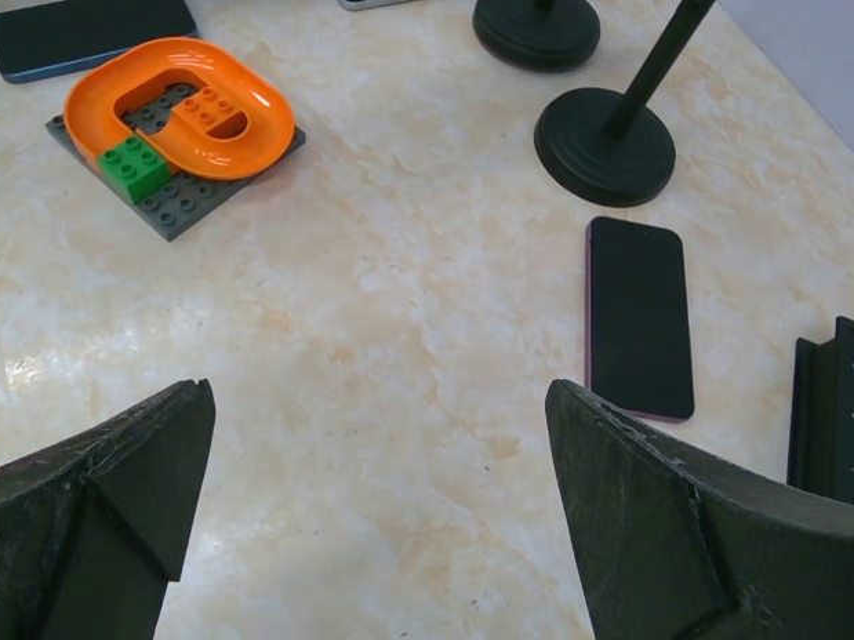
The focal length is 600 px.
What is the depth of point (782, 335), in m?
0.424
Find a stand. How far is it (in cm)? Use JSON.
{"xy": [534, 22], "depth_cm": 51.2}
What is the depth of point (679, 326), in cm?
40.6
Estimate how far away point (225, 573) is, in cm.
30.9
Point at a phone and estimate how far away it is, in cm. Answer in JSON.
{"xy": [55, 39], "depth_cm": 44.6}
